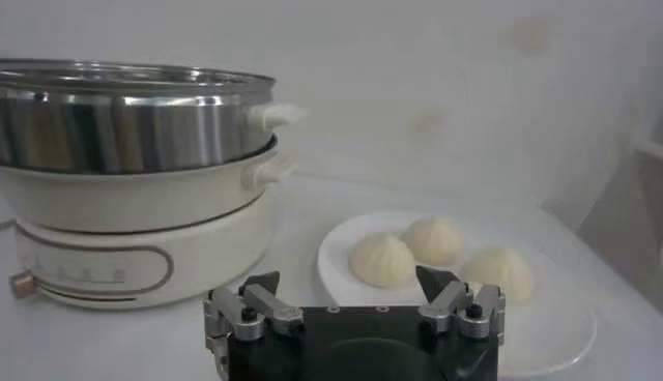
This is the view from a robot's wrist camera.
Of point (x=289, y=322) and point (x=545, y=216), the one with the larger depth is point (x=545, y=216).
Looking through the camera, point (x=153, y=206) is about 29.3 cm away.
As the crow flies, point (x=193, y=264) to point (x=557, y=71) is 67.3 cm.
